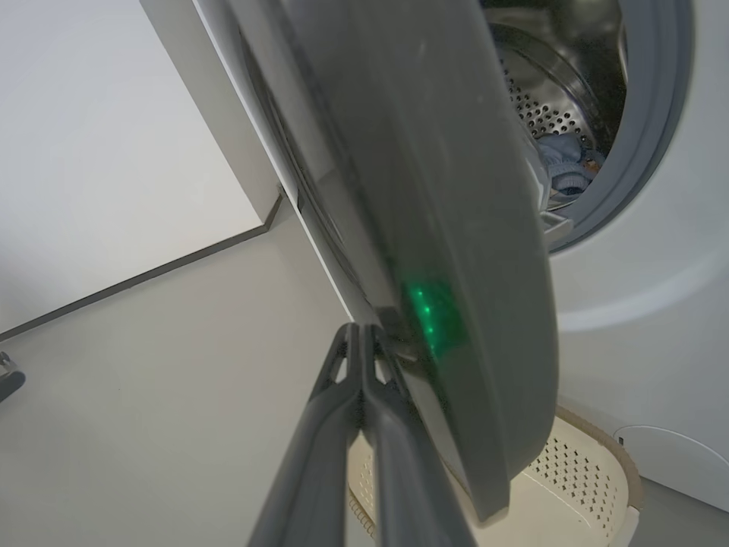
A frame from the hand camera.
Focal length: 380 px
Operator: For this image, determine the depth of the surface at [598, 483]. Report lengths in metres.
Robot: about 0.368 metres
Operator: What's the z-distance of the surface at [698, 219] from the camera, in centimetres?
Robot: about 24.3 centimetres
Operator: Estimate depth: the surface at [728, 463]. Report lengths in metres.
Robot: about 0.320 metres
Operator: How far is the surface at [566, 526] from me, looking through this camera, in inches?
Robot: about 16.3 inches
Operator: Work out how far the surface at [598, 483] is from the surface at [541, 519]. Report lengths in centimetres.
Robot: about 10.6 centimetres
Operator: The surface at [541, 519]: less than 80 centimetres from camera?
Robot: yes
